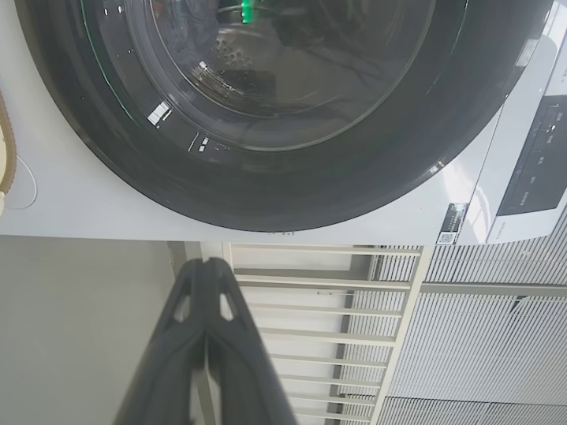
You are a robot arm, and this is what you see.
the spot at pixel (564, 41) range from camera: 15.0 inches
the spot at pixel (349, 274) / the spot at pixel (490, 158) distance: 53.8 inches
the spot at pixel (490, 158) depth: 17.7 inches
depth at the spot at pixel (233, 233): 19.8 inches
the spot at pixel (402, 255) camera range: 66.7 inches
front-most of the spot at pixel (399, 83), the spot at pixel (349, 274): The spot at pixel (399, 83)
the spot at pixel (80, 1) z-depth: 12.3 inches
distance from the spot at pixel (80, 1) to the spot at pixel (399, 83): 12.2 inches
